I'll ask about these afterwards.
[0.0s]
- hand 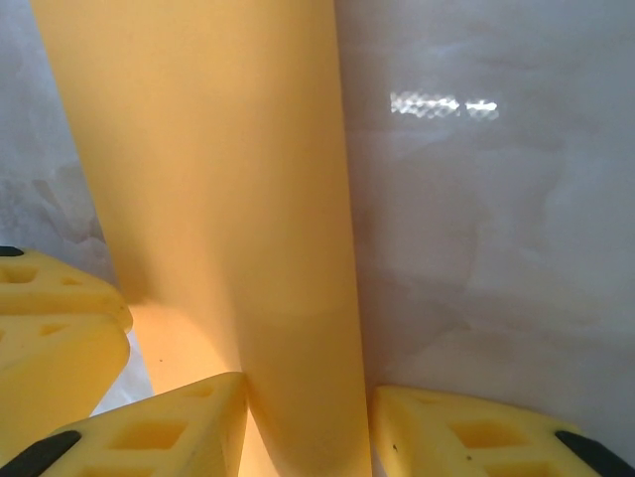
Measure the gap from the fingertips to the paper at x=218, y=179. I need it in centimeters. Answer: 5.5 cm.
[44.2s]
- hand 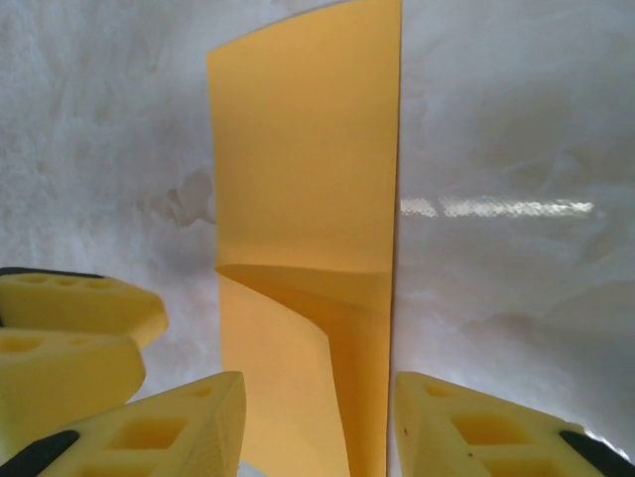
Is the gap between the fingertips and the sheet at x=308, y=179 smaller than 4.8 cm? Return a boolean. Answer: False
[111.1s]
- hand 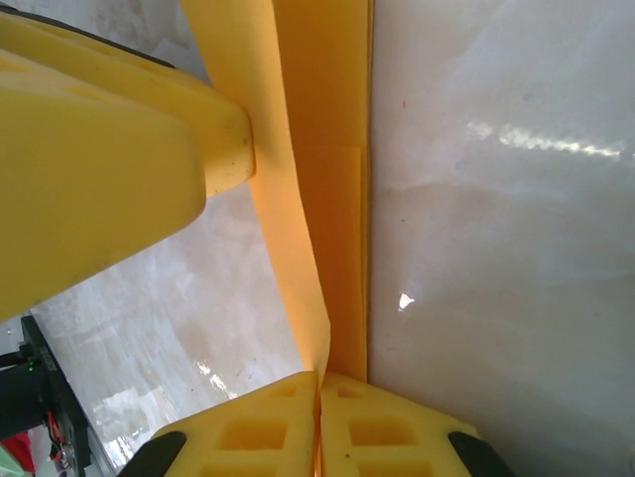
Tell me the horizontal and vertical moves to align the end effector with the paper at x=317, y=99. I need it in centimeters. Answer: 0.1 cm left, 6.5 cm up.
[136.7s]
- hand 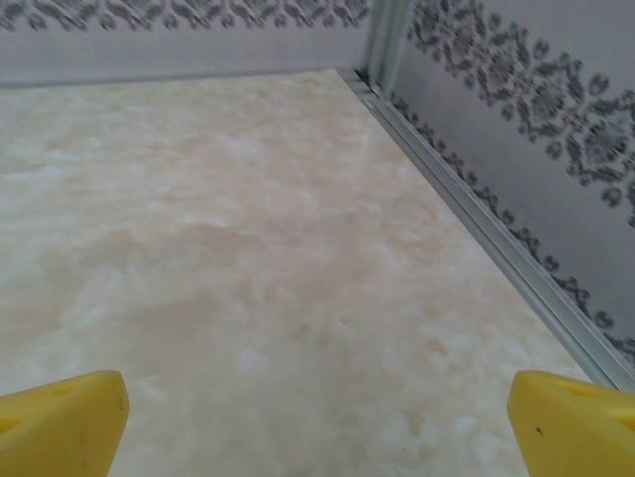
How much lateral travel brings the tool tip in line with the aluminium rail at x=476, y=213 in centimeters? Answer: 14.9 cm right.
